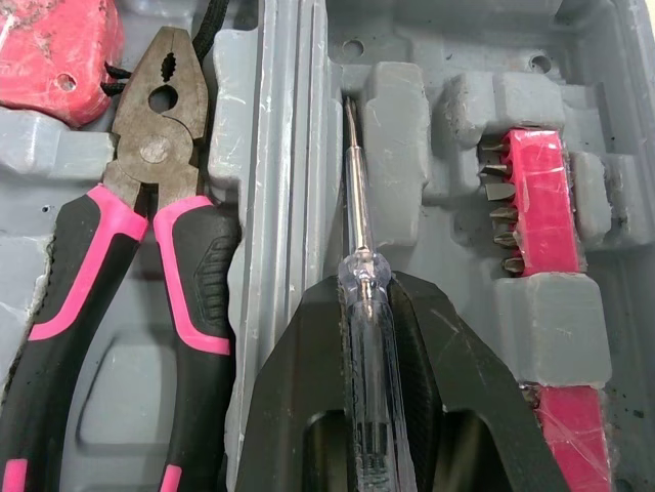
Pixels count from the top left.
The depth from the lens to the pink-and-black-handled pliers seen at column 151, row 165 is 4.5 inches.
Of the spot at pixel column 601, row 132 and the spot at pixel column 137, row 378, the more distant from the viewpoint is the spot at pixel column 601, row 132.
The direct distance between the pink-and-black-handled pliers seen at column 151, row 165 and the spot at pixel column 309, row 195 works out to 1.8 inches.
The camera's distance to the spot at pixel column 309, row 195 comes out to 4.5 inches.
